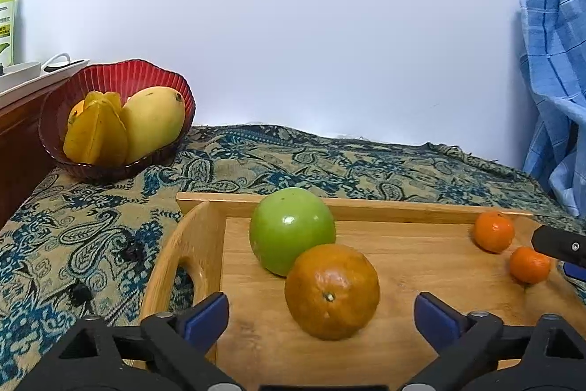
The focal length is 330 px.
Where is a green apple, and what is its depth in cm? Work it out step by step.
Pixel: (292, 229)
Endpoints: (253, 252), (324, 202)
Apparent size = sqrt((324 - 253)^2 + (252 - 202)^2) = 87 px
Actual size ≈ 5.7 cm
Distance = focal length * actual size / apparent size = 330 * 5.7 / 87 = 21.6 cm
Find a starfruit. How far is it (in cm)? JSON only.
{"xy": [97, 135], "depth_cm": 27.7}
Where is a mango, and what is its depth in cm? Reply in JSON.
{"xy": [154, 122], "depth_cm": 32.7}
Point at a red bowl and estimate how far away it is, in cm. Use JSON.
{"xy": [117, 78], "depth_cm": 40.1}
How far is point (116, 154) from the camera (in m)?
0.314
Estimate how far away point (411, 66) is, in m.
0.596
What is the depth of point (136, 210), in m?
0.272
